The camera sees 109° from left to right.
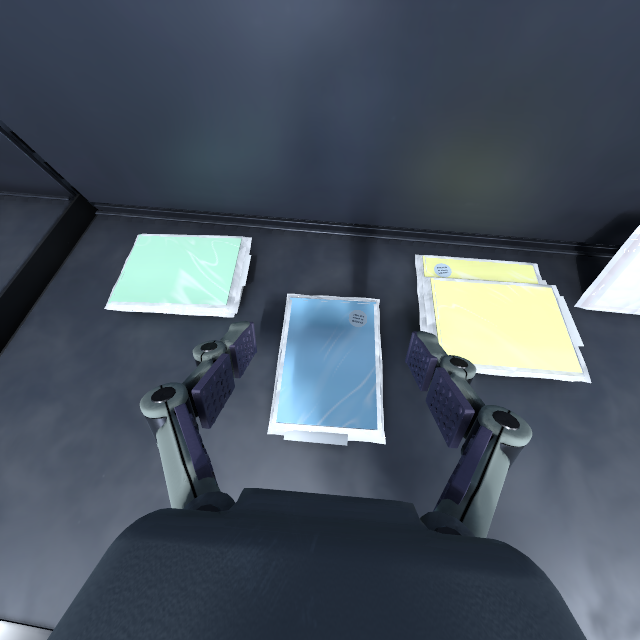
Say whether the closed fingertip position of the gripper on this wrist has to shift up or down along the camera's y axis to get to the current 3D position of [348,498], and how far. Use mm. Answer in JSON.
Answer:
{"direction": "down", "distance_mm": 23}

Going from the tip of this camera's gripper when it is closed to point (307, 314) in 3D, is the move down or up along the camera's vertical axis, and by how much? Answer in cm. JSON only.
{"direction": "up", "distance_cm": 2.0}

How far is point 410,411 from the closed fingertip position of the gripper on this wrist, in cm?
8.6

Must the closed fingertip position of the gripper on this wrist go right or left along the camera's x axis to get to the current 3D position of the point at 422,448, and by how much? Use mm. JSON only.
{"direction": "right", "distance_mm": 66}

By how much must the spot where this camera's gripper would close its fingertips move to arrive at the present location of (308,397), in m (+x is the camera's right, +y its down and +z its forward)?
(-0.015, 0.042, 0.028)

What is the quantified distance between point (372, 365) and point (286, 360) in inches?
2.65

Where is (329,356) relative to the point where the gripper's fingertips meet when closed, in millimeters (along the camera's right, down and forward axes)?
(1, 13, 40)

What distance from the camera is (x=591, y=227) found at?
0.667 feet

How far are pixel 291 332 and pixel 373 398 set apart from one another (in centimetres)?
8.2

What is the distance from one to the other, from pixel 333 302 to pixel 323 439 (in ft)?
0.352

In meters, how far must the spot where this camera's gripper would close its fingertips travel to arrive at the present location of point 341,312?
0.060

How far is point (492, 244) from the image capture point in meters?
0.226

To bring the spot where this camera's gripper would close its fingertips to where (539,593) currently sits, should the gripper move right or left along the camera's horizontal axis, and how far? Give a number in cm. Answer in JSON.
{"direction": "right", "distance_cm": 2.6}

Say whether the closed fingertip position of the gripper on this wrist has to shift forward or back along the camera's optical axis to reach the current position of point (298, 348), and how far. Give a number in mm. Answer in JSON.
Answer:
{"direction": "forward", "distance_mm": 43}

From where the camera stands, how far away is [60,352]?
190 millimetres

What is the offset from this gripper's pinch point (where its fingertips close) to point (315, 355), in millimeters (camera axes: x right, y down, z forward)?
(-10, 12, 40)

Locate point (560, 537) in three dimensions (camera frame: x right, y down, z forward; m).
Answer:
(0.149, 0.135, 0.140)

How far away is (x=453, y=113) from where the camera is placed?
14.2 centimetres

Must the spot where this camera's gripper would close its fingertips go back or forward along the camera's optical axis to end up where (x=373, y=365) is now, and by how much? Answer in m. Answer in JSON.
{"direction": "forward", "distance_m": 0.037}

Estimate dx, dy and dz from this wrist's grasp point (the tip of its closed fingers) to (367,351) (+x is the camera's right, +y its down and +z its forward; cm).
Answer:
(3.1, 0.9, 4.1)
